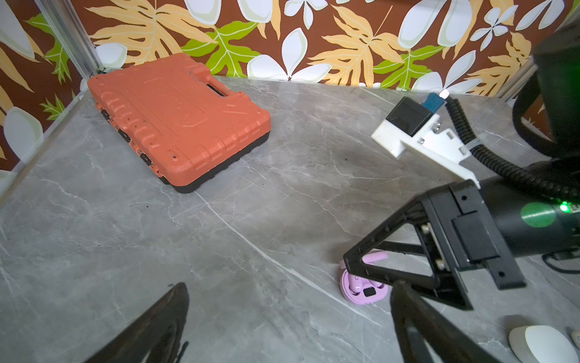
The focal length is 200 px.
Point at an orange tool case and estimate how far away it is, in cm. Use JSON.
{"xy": [190, 125], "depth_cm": 31.1}
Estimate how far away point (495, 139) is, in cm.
51.1
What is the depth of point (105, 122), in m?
0.366
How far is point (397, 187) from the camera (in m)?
0.371
